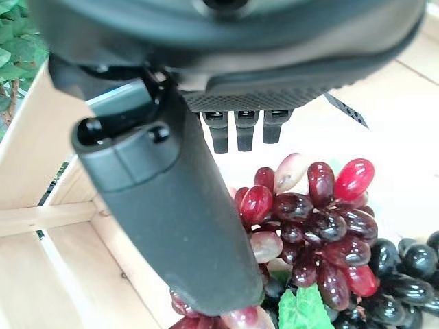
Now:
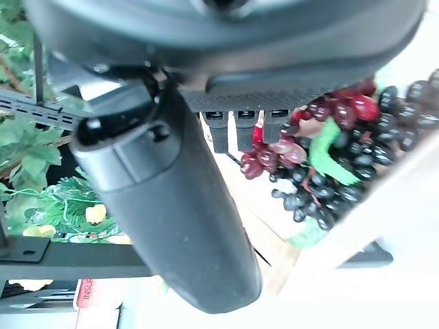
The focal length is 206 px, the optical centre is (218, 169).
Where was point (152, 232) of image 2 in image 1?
moved
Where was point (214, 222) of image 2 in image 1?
on the gripper
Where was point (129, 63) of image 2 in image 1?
on the gripper
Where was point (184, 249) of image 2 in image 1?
moved
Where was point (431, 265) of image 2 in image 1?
out of view
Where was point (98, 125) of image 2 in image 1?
on the gripper
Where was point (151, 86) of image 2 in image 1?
on the gripper
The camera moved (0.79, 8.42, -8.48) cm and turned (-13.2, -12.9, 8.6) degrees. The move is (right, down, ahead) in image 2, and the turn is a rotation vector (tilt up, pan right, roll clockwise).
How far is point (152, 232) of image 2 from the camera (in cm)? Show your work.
Same point in image 1: it moved, so can't triangulate
Estimated depth ≈ 6.5 cm
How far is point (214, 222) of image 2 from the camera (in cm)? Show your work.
Same point in image 1: it moves with the camera, so can't triangulate
Estimated depth ≈ 7.1 cm
